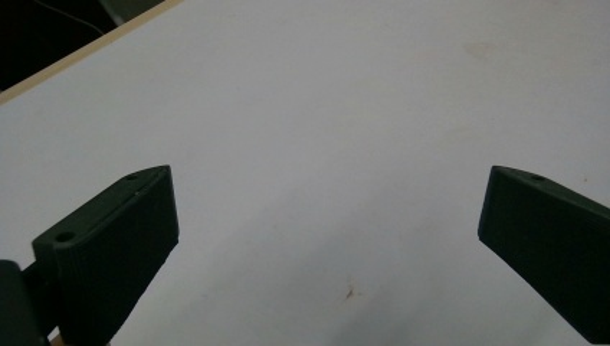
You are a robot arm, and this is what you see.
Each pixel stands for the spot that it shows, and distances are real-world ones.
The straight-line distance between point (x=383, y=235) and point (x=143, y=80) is 27 cm.
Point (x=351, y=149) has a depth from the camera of 20 cm.
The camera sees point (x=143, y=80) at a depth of 30 cm.
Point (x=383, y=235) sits 16 cm from the camera.
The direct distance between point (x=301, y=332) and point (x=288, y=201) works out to 7 cm.
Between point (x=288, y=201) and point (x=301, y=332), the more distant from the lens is point (x=288, y=201).
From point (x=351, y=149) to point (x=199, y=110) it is 13 cm.
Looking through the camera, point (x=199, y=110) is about 25 cm away.
